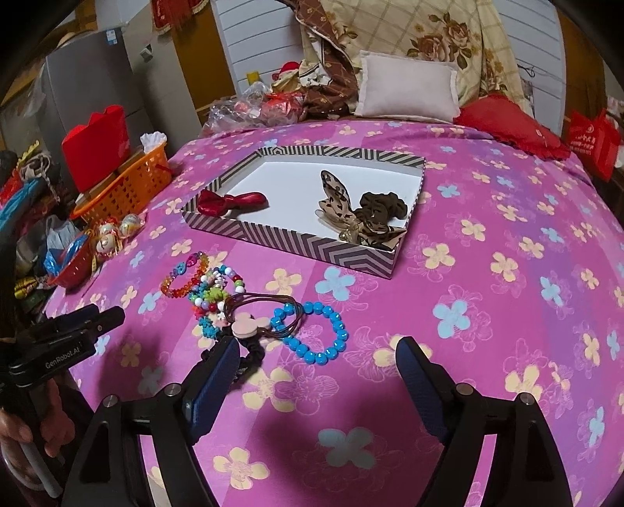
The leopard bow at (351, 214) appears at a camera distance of 261 mm.
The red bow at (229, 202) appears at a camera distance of 319 mm.
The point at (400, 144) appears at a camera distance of 437 mm.
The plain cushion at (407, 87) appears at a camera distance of 646 mm.
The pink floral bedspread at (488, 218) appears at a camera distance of 257 mm.
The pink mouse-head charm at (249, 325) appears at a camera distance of 201 mm.
